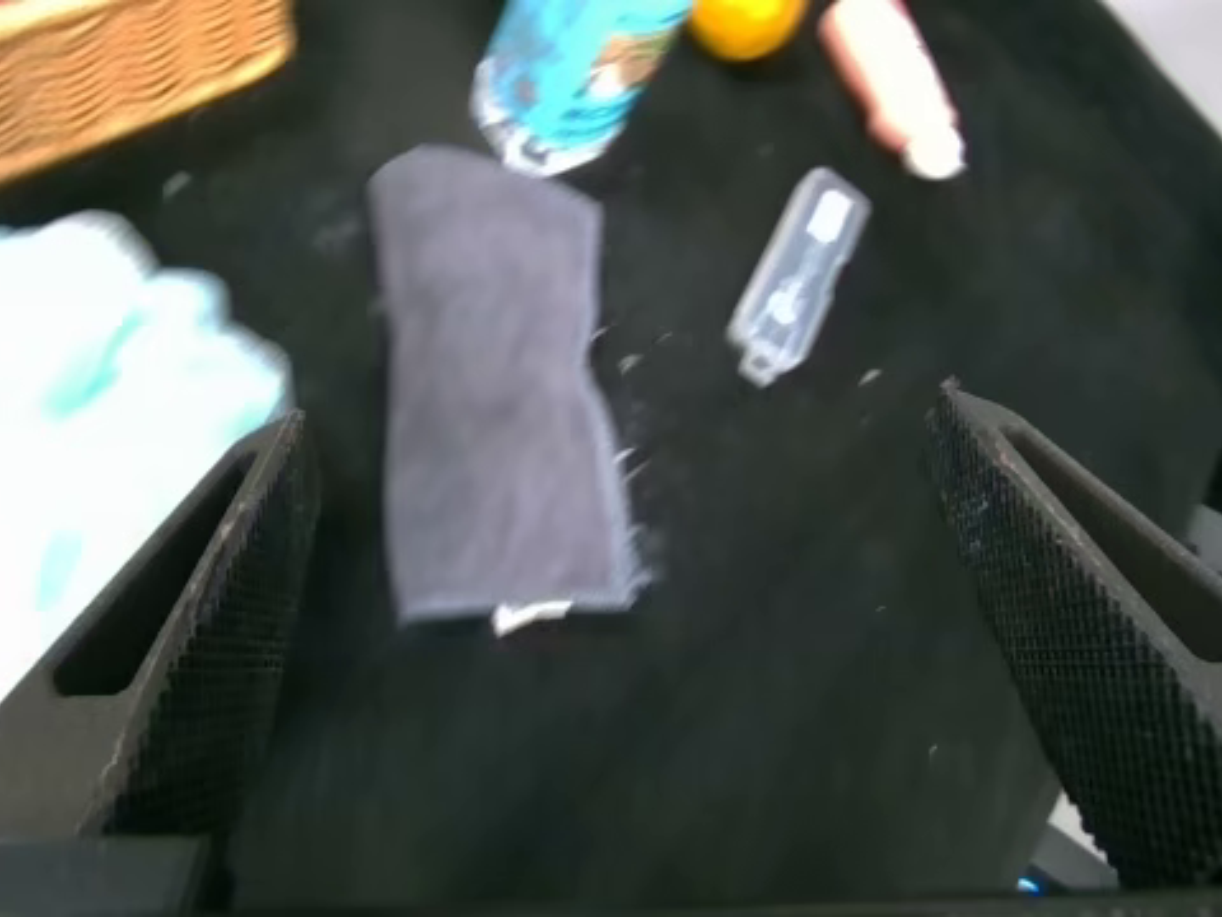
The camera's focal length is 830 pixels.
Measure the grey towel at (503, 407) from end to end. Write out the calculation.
Actual size ≈ 17.2 cm
Edges: (491, 160), (514, 608)
Apparent size = sqrt((514 - 491)^2 + (608 - 160)^2) = 449 px
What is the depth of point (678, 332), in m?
0.374
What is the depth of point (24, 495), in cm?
18.3
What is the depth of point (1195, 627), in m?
0.082
